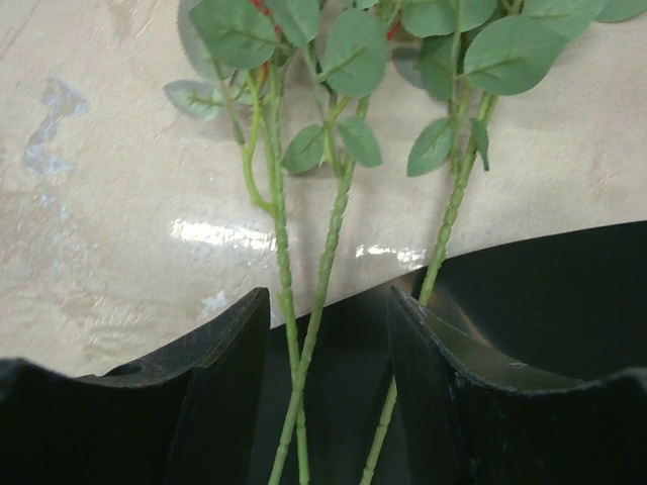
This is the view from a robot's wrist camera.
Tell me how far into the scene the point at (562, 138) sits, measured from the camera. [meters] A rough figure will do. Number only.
0.20
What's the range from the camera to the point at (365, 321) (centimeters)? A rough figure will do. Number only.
21
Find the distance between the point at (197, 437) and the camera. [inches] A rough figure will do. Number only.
3
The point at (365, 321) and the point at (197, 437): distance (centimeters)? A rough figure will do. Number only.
14
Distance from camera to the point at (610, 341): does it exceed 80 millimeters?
Yep.
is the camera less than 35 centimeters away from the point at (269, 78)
Yep.
